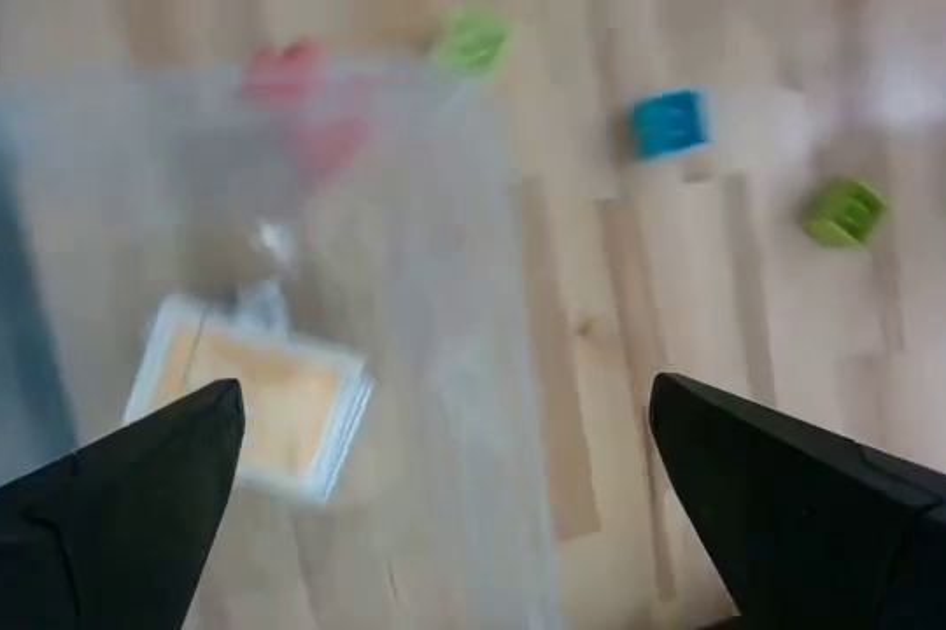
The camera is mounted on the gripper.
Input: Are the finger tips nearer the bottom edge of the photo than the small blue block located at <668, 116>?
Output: Yes.
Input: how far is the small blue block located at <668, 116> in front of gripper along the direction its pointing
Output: It's 23.4 centimetres.
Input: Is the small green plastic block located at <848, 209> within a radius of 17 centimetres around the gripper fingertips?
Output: No
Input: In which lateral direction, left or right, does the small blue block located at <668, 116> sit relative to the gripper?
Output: That's right.
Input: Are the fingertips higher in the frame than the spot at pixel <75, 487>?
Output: Yes.
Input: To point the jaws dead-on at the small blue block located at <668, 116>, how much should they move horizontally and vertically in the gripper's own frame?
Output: Shift 13.3 centimetres to the right and 4.6 centimetres up.
